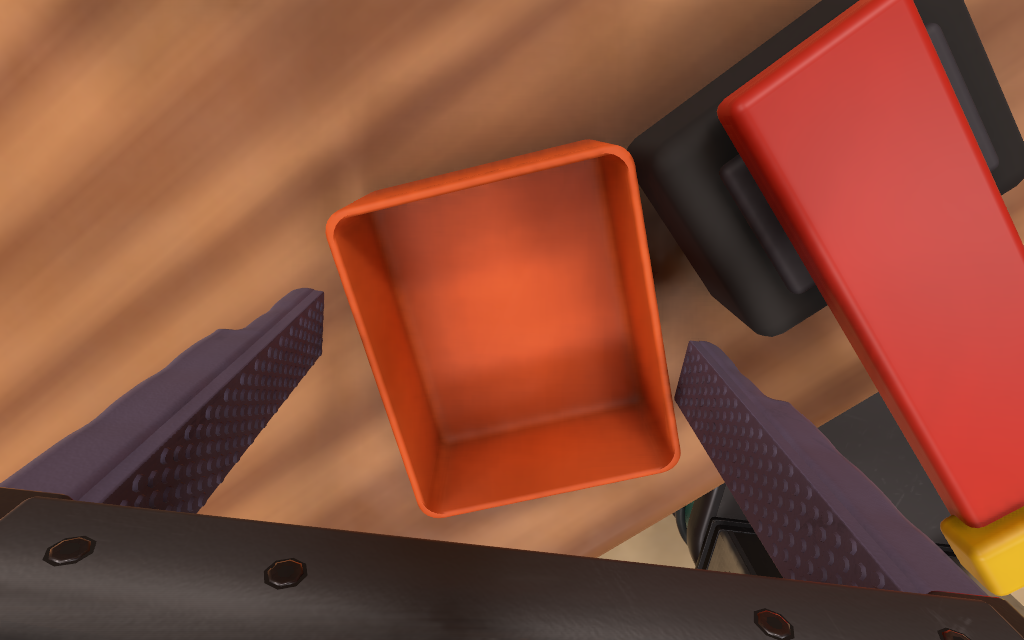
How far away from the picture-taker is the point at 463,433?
267 millimetres

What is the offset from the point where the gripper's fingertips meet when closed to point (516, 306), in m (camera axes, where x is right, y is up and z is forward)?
(0.004, 0.015, 0.039)

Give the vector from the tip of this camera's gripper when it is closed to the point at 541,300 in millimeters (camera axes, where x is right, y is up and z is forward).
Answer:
(15, 18, 39)

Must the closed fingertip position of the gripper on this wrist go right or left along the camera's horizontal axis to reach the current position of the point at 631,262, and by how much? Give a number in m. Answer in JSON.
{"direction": "right", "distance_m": 0.045}

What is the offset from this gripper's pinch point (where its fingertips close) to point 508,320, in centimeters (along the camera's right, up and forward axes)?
(0.1, 0.9, 4.1)

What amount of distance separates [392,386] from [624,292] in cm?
10.2

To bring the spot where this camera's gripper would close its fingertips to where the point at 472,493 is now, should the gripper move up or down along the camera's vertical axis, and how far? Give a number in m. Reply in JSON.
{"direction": "down", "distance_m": 0.058}

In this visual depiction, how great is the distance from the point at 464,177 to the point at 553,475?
117mm

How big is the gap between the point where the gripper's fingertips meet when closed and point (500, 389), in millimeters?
56

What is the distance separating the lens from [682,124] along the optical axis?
0.607 feet

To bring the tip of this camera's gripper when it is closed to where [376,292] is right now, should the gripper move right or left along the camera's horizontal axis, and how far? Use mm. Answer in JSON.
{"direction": "left", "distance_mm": 48}

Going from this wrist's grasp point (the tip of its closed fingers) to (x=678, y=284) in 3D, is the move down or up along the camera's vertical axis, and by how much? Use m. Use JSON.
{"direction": "up", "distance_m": 0.025}

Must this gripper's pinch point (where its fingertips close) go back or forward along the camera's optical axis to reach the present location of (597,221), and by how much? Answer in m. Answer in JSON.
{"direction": "forward", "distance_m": 0.028}

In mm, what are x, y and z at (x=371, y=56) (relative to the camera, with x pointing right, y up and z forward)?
(-53, 99, 218)

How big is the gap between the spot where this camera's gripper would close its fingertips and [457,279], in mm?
49

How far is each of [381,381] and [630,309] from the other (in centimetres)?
10.4

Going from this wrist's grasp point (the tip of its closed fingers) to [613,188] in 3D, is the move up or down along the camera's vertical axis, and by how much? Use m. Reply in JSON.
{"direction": "up", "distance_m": 0.058}

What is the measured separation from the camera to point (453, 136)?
0.747 ft

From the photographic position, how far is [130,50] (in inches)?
8.51

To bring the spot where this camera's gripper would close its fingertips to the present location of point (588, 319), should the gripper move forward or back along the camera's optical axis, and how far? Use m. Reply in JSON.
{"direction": "forward", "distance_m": 0.042}
